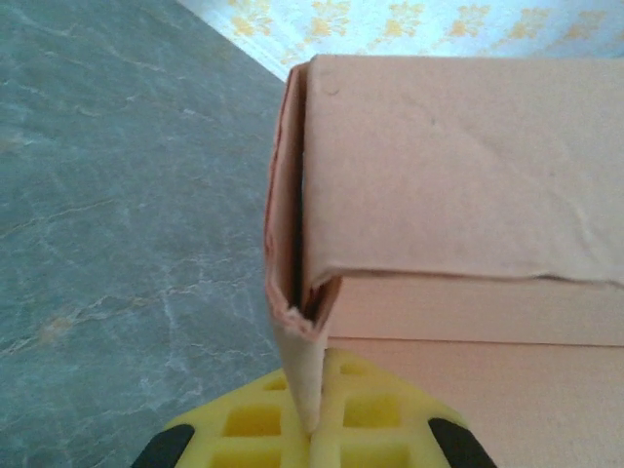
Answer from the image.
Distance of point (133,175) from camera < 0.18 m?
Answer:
No.
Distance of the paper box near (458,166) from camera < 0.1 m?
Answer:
Yes.
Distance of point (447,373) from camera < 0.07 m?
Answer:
No.
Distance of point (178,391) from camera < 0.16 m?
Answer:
No.
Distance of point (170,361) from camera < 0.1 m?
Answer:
No.
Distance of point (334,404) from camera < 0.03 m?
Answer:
No.
